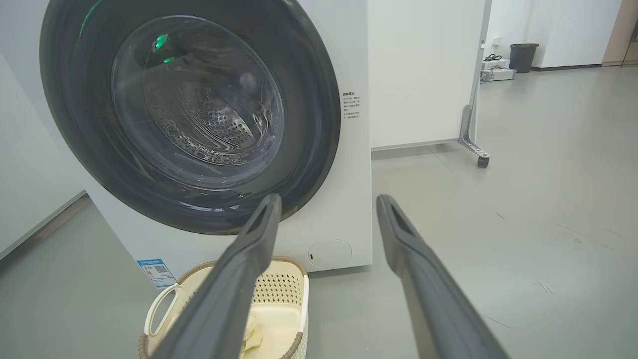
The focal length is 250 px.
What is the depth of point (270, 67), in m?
0.372
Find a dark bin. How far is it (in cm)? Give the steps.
Location: (523, 57)
Opposite edges: (522, 72), (524, 44)
Size in pixels = sqrt((524 - 522)^2 + (72 - 44)^2) = 28 px
Physical size: about 27.4 cm
Depth = focal length * physical size / size in pixels = 250 * 27.4 / 28 = 244.6 cm
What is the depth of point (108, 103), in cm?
40.7
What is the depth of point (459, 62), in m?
0.959
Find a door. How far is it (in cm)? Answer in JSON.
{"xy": [75, 124], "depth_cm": 39.3}
